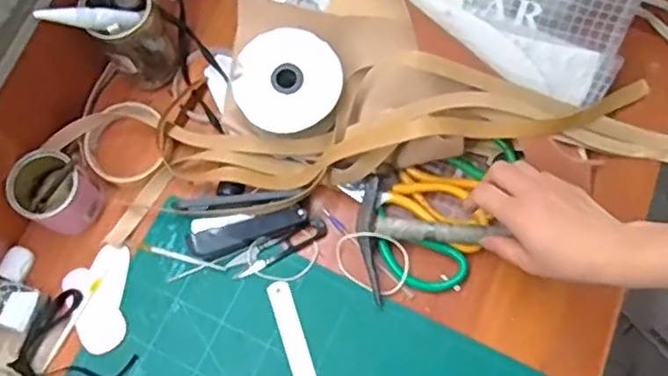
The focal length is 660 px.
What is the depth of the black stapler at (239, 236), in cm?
64.5
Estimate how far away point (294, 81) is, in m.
0.61
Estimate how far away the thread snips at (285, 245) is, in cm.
64.8
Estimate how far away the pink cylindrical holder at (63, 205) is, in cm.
64.1
